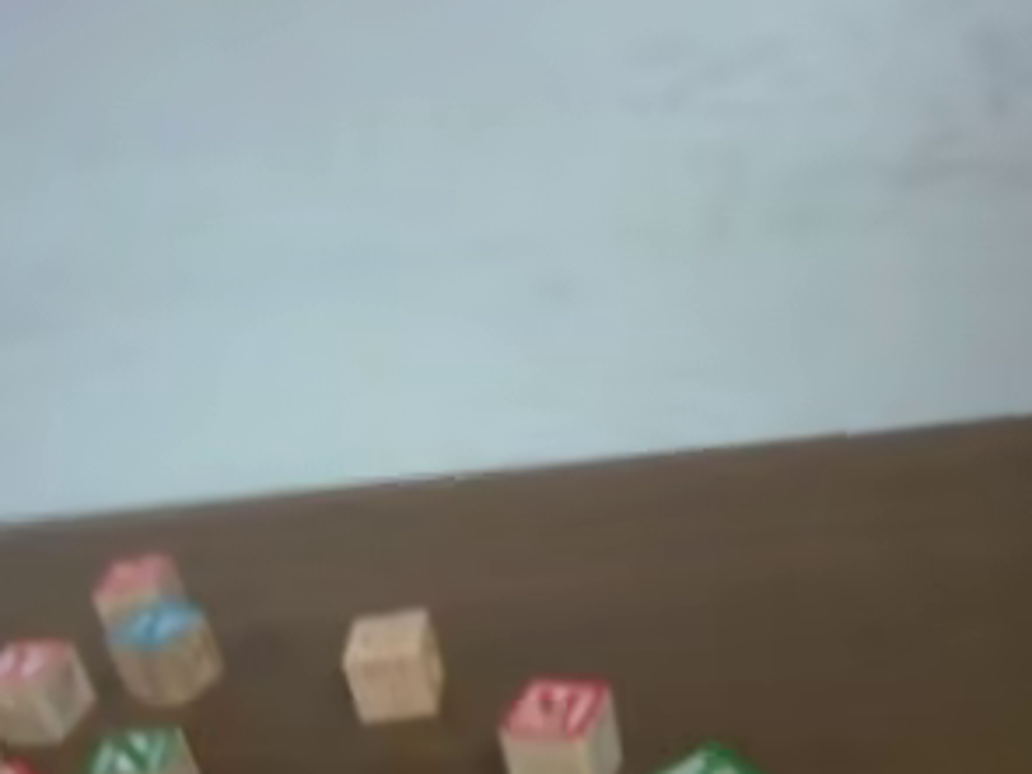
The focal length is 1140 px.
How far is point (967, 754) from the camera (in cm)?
37.8
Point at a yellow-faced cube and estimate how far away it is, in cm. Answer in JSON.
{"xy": [393, 663], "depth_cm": 43.5}
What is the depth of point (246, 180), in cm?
58.6
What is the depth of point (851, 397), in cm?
62.0
